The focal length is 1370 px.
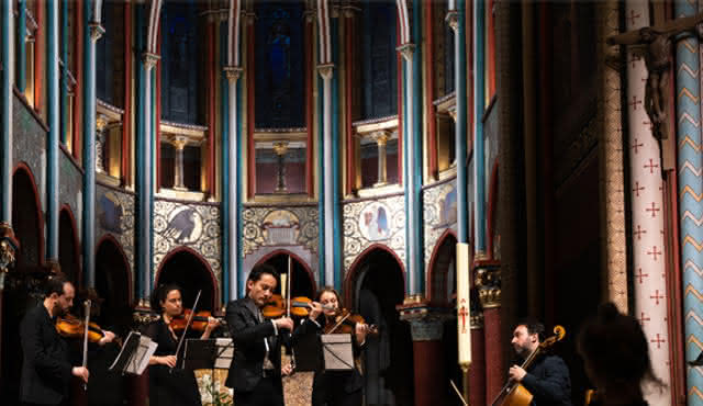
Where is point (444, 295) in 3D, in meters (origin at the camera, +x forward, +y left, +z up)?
(26.09, -1.77, -1.77)

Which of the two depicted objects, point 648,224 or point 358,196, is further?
point 358,196

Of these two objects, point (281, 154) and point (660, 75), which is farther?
point (281, 154)

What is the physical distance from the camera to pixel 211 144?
91.0ft

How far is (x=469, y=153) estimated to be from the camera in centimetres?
2283

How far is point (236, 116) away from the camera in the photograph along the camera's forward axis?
2781cm

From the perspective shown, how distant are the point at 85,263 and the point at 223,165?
4624mm

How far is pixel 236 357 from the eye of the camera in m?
10.4

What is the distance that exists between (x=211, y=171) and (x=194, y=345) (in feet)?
52.5

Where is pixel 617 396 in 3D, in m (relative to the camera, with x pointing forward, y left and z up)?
(4.29, -0.84, -0.61)

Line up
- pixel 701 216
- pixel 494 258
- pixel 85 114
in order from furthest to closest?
pixel 85 114
pixel 494 258
pixel 701 216

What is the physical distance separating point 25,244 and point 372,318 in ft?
31.6

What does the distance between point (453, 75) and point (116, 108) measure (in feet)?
21.3

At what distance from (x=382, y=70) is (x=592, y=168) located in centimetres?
1439

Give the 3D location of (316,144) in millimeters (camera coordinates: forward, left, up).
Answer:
(27750, 703, 1194)

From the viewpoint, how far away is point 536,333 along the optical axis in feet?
32.7

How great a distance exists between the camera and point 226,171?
2755 cm

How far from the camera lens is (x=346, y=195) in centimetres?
2744

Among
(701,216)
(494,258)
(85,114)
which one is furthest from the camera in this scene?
(85,114)

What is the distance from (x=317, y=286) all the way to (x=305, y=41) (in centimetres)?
523

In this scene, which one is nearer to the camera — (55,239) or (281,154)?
(55,239)

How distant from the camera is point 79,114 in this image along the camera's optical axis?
24.3m

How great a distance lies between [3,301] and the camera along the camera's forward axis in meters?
19.3
